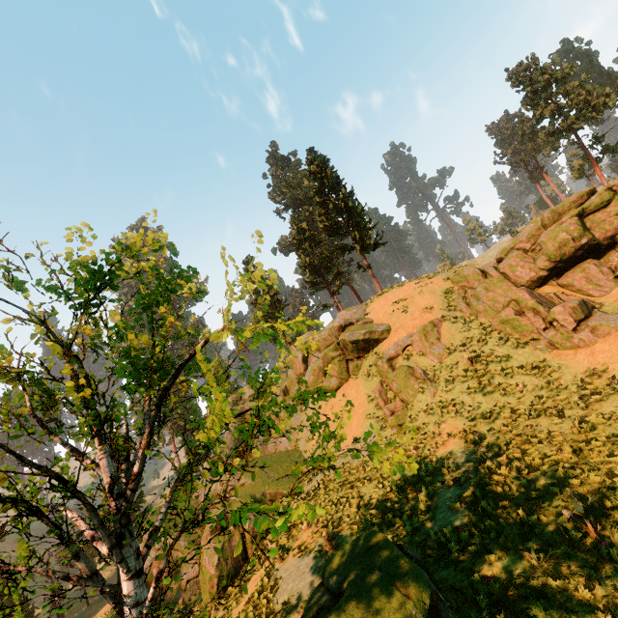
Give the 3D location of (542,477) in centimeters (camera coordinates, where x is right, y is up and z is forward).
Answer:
(667, -482, 884)

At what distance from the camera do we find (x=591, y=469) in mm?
8164

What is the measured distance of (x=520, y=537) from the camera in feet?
24.7

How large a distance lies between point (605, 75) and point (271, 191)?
70240 mm

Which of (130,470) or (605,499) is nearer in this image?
(130,470)

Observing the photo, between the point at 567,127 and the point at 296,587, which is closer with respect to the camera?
the point at 296,587

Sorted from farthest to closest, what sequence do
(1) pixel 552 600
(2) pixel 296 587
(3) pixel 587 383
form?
(3) pixel 587 383, (2) pixel 296 587, (1) pixel 552 600

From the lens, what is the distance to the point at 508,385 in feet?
42.7

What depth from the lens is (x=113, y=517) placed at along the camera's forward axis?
185 inches

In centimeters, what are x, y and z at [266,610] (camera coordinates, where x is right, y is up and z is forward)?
(-140, -986, 1010)

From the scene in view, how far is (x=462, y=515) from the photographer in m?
9.08

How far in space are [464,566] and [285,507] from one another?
626cm

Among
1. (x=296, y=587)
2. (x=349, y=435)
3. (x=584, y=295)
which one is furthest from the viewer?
(x=349, y=435)

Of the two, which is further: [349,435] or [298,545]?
[349,435]

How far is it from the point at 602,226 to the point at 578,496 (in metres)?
13.6

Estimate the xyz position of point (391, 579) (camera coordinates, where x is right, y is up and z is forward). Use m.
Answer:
(1.54, -5.04, 5.75)

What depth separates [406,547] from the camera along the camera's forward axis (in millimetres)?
6566

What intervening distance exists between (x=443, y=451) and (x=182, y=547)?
663 inches

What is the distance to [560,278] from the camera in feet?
51.3

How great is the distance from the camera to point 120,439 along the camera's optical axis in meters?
5.50

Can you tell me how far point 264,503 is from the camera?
17188 mm

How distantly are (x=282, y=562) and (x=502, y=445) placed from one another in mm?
9242

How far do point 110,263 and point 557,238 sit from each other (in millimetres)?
18923
